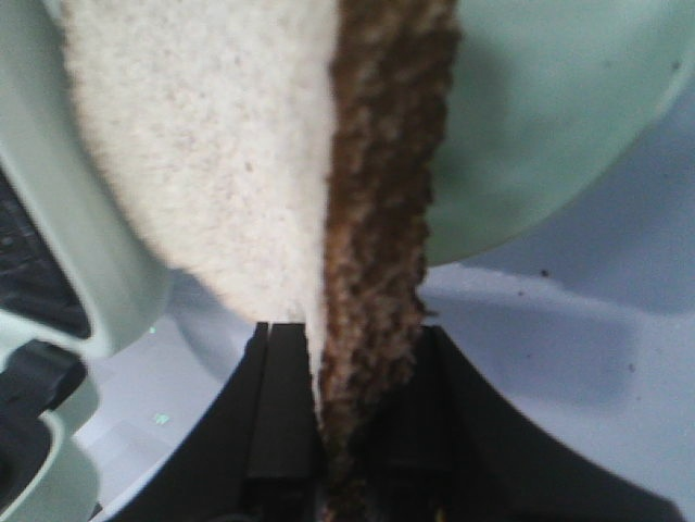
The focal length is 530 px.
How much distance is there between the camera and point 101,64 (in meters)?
0.14

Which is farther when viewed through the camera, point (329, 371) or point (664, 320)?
point (664, 320)

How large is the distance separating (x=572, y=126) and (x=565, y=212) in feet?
0.09

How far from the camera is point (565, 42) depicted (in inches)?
3.66

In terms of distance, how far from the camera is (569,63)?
95 mm

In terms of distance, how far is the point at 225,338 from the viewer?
0.26 m

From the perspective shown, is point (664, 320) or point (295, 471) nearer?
point (295, 471)

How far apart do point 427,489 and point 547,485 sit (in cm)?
1.9

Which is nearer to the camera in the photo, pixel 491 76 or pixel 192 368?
pixel 491 76

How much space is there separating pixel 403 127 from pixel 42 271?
6.72 inches

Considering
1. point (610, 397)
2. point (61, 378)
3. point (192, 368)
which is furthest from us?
point (192, 368)

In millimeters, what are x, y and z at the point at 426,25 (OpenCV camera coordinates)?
(9, -24, 60)

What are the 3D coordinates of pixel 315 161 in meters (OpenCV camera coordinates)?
(-0.005, -0.012, 0.084)

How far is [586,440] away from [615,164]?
0.08 meters

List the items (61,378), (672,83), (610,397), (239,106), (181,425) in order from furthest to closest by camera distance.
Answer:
(181,425)
(61,378)
(610,397)
(239,106)
(672,83)

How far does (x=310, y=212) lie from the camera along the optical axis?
0.09 m

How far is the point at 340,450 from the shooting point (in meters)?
0.08

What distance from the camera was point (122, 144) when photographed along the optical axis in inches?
5.93

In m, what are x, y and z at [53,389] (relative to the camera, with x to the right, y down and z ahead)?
(-0.113, 0.059, 0.206)

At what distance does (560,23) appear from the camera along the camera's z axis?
0.09 meters

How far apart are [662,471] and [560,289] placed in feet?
0.19

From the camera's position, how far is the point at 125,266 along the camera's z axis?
0.18m

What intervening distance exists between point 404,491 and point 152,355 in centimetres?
28.1
